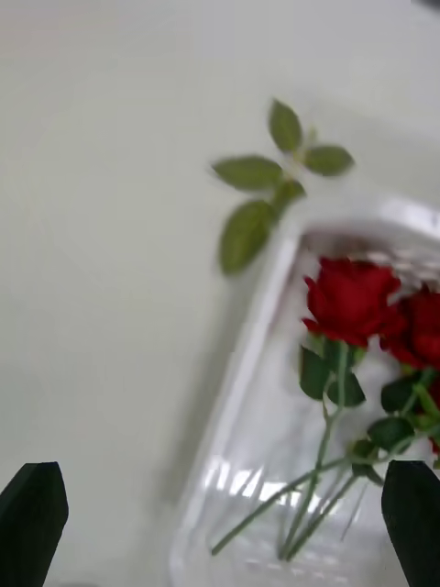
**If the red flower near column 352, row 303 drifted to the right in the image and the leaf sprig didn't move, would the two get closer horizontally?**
No

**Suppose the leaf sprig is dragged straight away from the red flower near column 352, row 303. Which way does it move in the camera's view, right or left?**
Left

